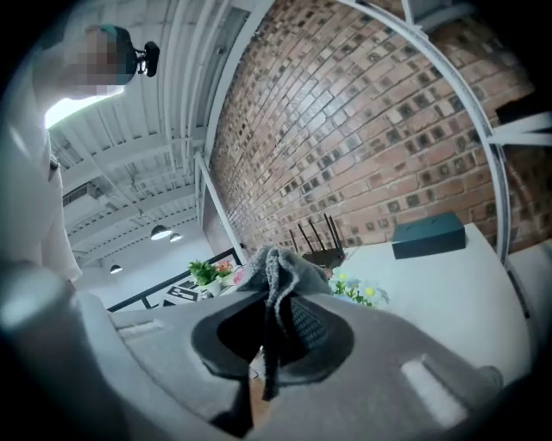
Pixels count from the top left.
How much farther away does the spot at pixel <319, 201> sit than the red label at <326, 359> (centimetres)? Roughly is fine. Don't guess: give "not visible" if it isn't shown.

not visible

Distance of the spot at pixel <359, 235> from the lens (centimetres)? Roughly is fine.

58 cm

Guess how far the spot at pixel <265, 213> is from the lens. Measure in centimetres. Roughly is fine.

113 cm

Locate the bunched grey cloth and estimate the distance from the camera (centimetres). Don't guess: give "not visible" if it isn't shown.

<280, 270>, 10 cm

